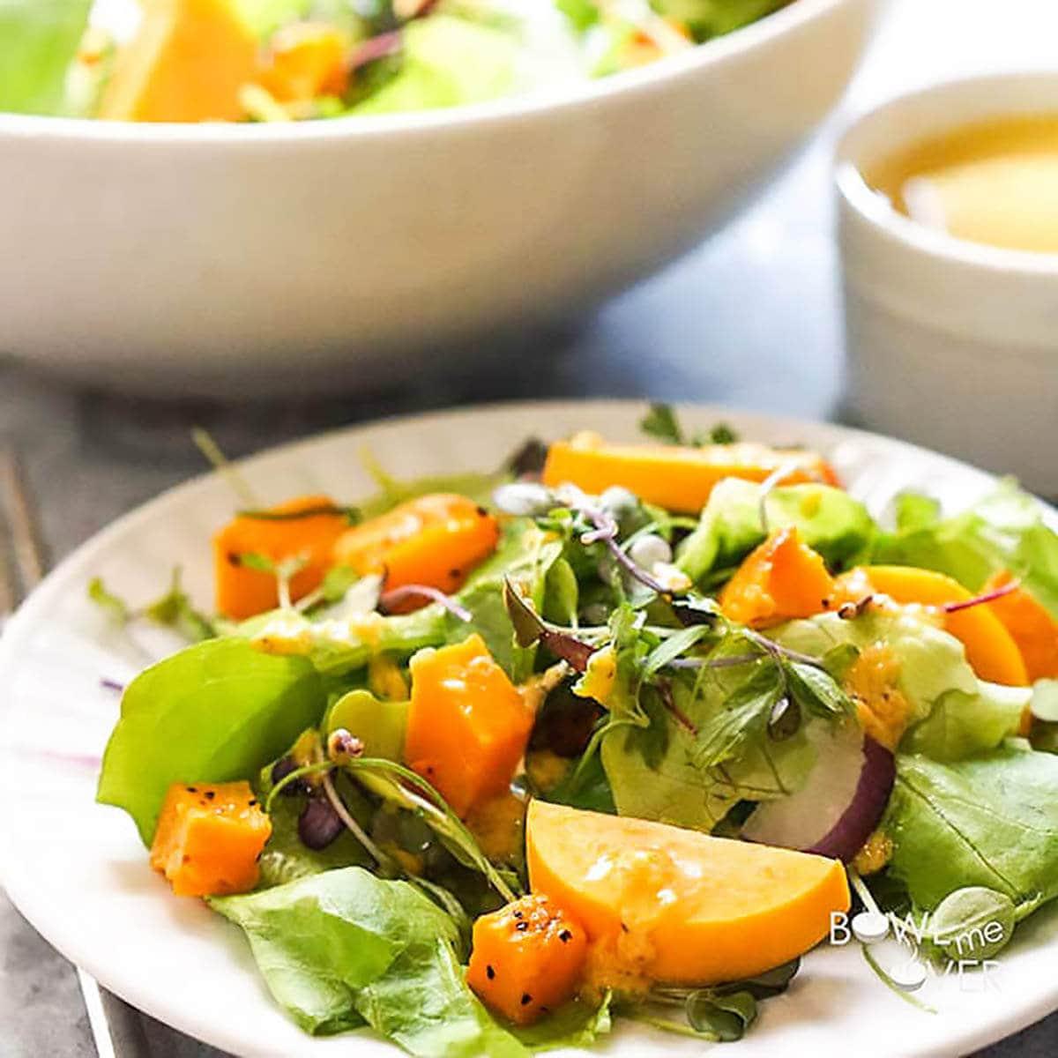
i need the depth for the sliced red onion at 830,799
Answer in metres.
0.535 metres.
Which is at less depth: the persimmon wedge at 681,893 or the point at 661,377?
The persimmon wedge at 681,893.
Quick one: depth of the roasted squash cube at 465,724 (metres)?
0.541 metres.
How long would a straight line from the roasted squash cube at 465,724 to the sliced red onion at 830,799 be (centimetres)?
7.0 centimetres.
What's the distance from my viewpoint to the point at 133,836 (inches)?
22.0 inches.
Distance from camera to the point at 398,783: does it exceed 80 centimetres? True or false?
False.
